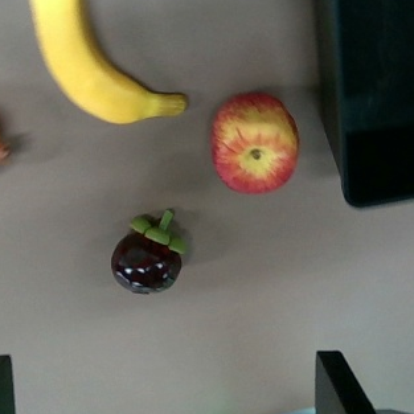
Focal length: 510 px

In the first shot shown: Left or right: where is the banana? left
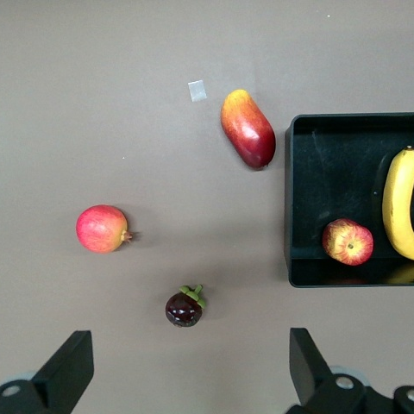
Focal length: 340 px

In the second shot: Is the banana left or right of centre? right
